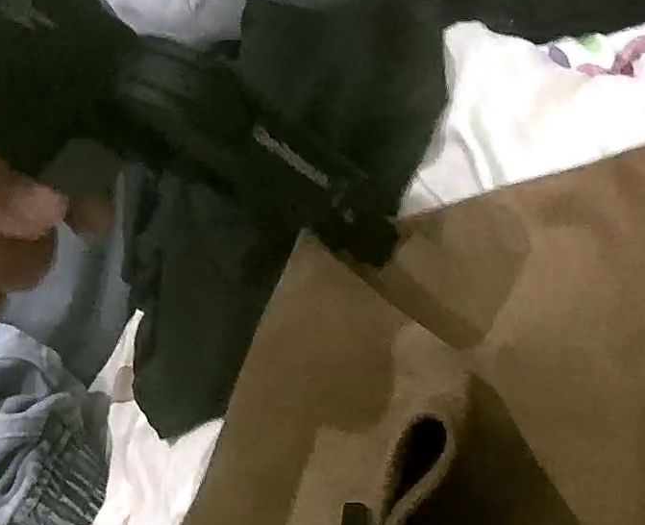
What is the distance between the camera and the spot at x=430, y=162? 28.2 cm
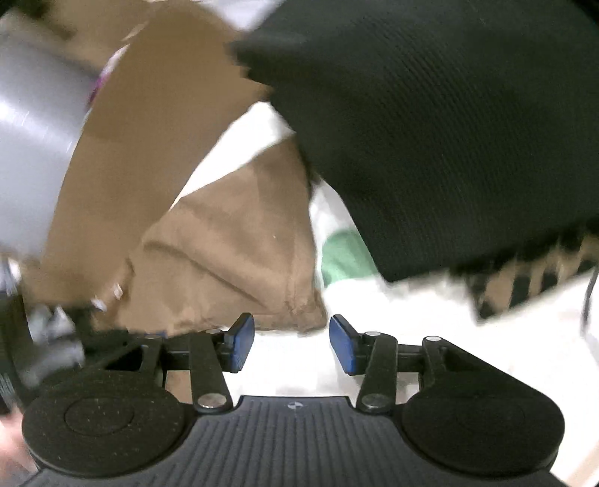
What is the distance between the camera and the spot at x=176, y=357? 8.6 cm
